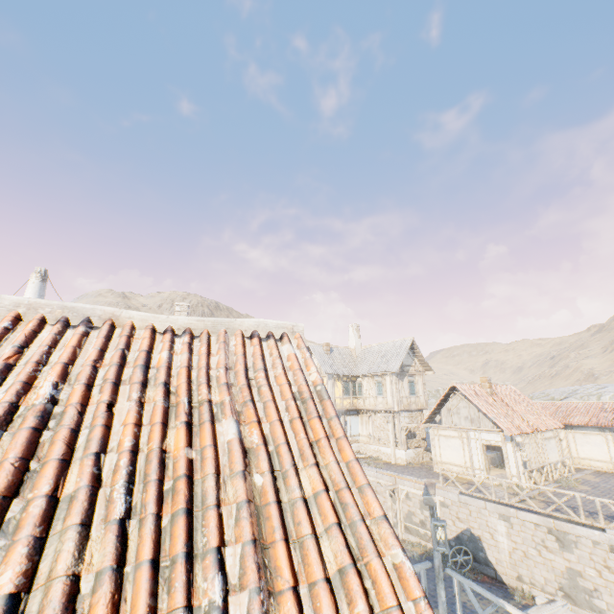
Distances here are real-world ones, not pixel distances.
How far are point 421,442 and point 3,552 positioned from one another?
1119 inches

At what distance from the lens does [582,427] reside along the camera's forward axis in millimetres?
22359

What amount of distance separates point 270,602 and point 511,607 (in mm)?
7452

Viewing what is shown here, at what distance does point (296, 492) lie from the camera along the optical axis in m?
2.07

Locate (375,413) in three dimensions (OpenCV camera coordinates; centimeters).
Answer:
(607, 938, 2716)

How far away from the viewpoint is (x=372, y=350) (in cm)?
2980

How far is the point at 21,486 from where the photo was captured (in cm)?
170

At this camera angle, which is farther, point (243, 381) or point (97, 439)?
point (243, 381)

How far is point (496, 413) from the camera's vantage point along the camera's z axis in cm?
1881

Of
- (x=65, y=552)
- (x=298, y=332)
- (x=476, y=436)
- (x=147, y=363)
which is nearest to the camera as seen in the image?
(x=65, y=552)

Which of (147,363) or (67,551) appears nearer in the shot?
(67,551)

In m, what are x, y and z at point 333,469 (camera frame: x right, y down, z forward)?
(0.20, 1.22, 2.30)

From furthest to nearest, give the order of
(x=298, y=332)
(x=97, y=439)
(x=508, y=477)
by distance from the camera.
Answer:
1. (x=508, y=477)
2. (x=298, y=332)
3. (x=97, y=439)

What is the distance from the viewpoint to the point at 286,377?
10.1 ft

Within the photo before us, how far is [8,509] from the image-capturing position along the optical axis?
1595 mm

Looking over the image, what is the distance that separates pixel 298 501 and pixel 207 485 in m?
0.60

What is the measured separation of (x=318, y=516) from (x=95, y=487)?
4.45 ft

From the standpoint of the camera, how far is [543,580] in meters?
13.2

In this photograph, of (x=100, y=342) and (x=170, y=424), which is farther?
(x=100, y=342)

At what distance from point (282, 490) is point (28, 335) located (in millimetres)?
2498

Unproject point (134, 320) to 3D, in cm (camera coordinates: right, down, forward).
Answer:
(-180, 15, 320)

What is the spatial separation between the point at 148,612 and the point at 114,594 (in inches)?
7.1

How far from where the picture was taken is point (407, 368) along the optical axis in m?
26.7
